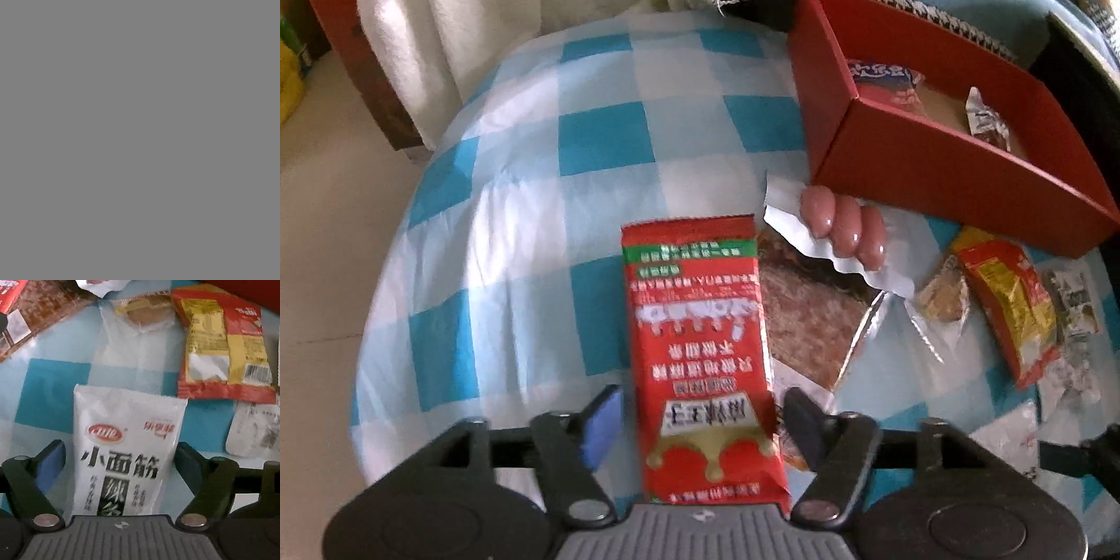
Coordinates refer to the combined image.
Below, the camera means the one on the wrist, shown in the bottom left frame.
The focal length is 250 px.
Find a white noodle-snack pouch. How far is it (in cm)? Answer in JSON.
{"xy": [125, 450], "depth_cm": 12.7}
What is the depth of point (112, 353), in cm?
19.5
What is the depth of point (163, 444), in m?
0.125
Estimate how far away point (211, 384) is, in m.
0.163
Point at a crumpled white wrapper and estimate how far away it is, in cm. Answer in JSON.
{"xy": [279, 440], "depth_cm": 14.8}
